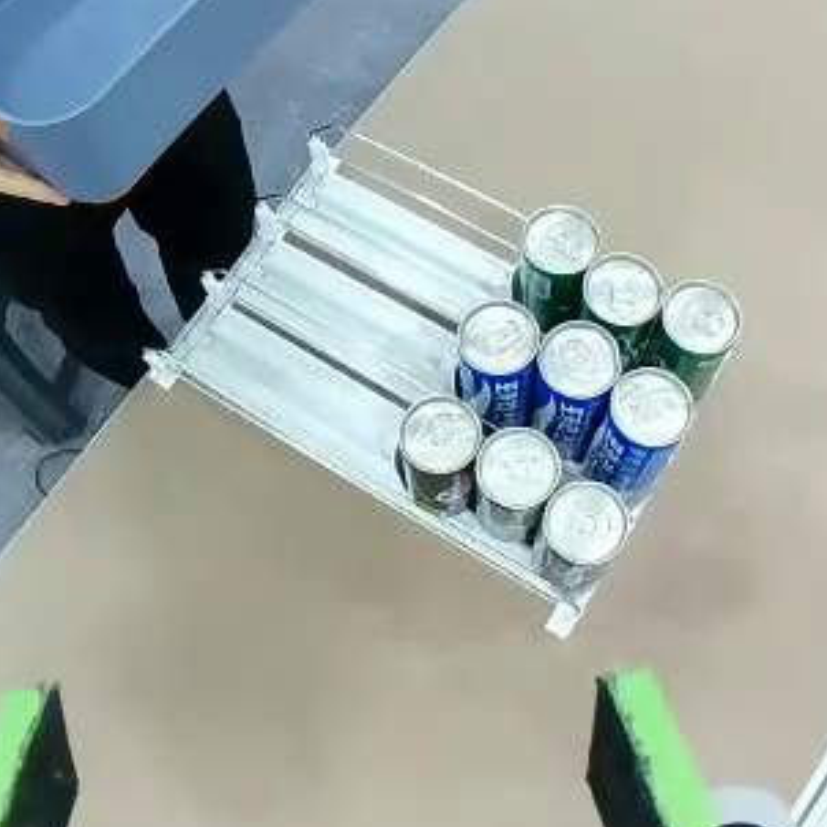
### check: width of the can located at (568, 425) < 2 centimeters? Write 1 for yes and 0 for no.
0

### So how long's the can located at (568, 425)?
7.9 centimeters

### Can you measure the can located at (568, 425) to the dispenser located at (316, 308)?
24.9 centimeters

